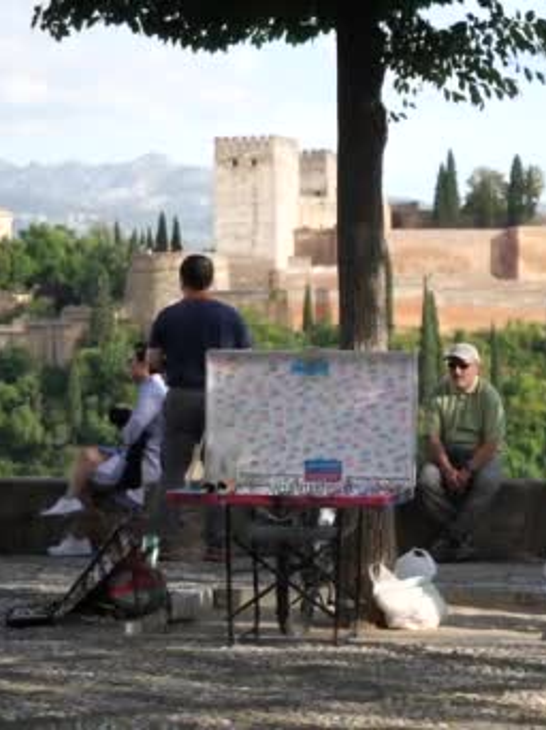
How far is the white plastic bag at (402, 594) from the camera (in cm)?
718.4
